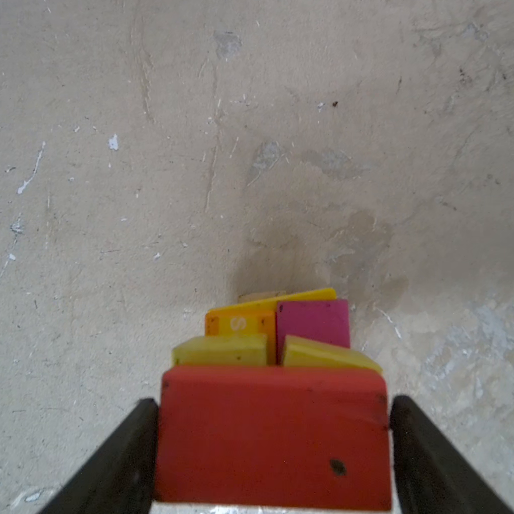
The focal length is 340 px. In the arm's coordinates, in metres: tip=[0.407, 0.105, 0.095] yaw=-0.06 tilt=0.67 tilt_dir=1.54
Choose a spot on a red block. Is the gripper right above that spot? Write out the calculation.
Red block: at (272, 437)
Spot straight below the gripper: (269, 418)
Error right in the picture ~ 0.001 m
Error up in the picture ~ 0.000 m
Picture right, in the arm's axes = (cos(yaw), sin(yaw)) = (cos(-0.06), sin(-0.06)) = (0.998, -0.060)
Picture up, in the arm's axes = (-sin(yaw), cos(yaw)) = (0.060, 0.998)
Move = error right * picture right + error up * picture up = 0.001 * (0.998, -0.060) + 0.000 * (0.060, 0.998) = (0.001, 0.000) m
New position = tip + move = (0.407, 0.105) + (0.001, 0.000) = (0.408, 0.105) m
Distance to move = sqrt(0.001**2 + 0.000**2) = 0.001 m
Lined up (within 0.02 m)? 0.001 < 0.02, so yes
